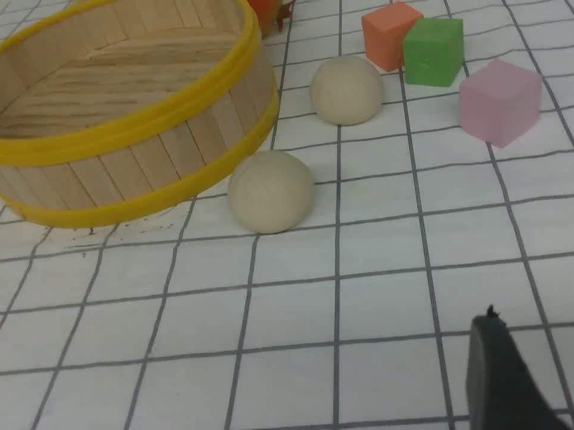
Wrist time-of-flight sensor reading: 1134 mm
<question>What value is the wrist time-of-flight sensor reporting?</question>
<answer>The wrist time-of-flight sensor is reporting 1134 mm.</answer>
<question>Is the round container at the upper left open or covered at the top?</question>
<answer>It is open at the top.</answer>
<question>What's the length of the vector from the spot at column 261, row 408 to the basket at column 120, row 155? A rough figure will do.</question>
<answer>17 cm</answer>
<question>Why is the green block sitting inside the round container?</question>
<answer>The green block is not inside the container; it is on the white gridded surface.</answer>
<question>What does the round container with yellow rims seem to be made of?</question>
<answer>Wooden or bamboo slats</answer>
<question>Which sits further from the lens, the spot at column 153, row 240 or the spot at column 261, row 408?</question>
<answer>The spot at column 153, row 240 is more distant.</answer>
